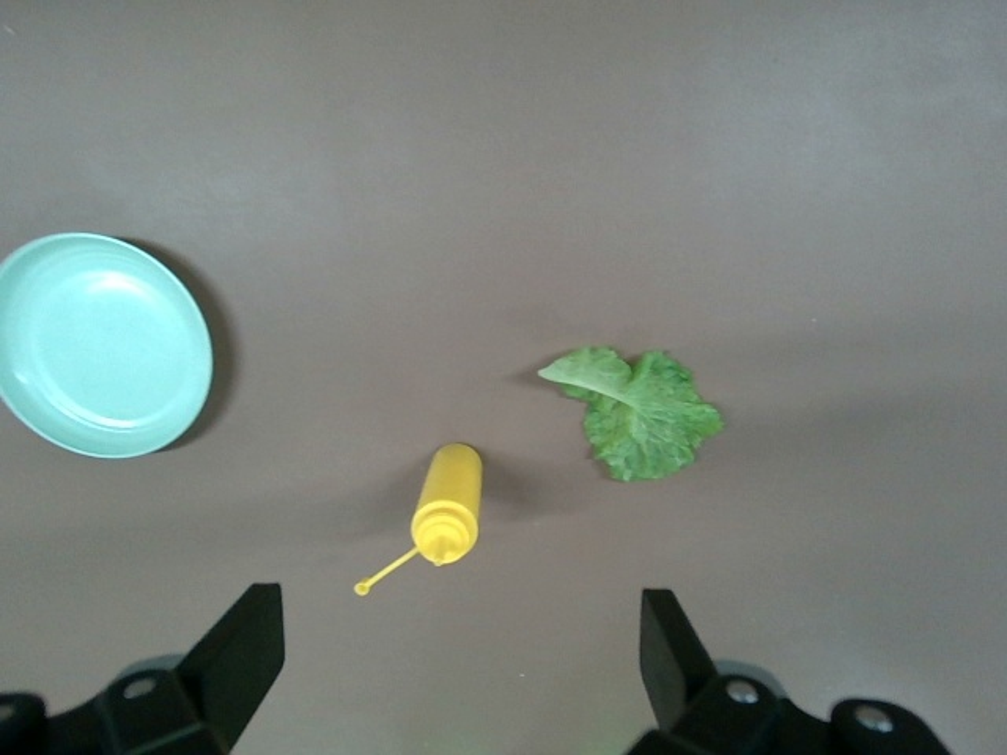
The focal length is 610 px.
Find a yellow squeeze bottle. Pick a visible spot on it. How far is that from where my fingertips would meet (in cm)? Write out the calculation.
Where the fingertips would meet: pixel (467, 601), depth: about 16.4 cm
Yellow squeeze bottle: pixel (444, 504), depth: about 43.6 cm
Forward = object depth - fingertip depth = 43.6 - 16.4 = 27.2 cm
Right of the fingertips: about -3.4 cm
Down from the fingertips: about 2.9 cm
Distance = sqrt(forward^2 + right^2 + down^2) = sqrt(27.2^2 + (-3.4)^2 + 2.9^2) = 27.6 cm
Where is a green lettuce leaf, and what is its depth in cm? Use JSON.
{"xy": [638, 412], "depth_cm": 53.9}
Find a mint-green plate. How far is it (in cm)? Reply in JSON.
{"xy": [103, 348], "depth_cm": 54.3}
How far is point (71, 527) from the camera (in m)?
0.59
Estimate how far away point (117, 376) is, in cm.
54.9
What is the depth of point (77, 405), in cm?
55.4
